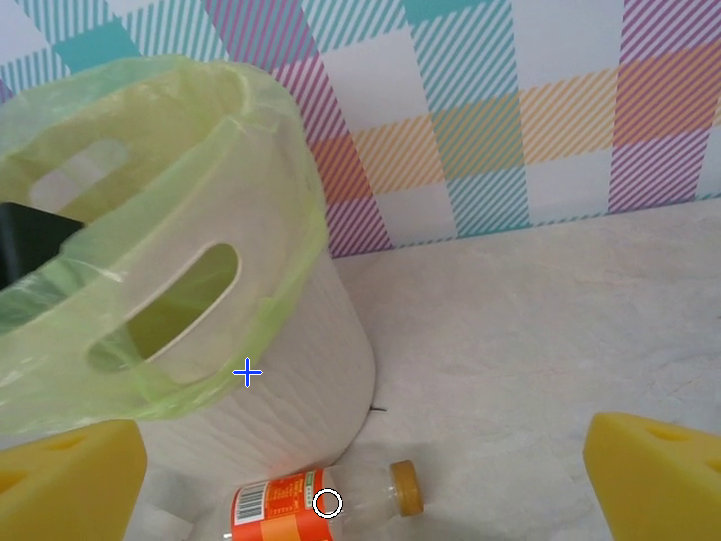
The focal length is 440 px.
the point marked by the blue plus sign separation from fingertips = 0.172 metres
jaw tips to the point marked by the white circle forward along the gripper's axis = 0.157 metres
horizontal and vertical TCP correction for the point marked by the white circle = Left by 0.024 metres; down by 0.236 metres
